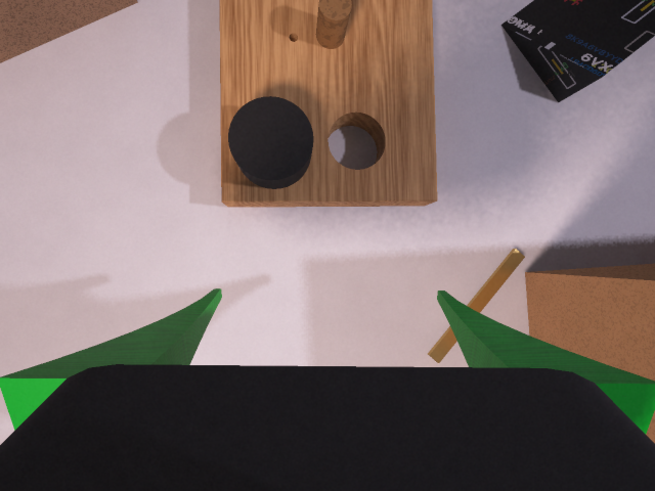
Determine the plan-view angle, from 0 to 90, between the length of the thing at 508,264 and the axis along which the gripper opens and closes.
~49 degrees

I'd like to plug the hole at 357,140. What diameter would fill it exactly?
~0.033m

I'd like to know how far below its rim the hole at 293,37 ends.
~0.004m

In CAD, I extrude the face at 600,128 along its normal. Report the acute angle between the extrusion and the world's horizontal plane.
~90 degrees

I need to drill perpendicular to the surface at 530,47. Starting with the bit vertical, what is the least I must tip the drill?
~89 degrees

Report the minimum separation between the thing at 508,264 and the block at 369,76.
~0.061m

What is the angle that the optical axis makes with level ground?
~85 degrees

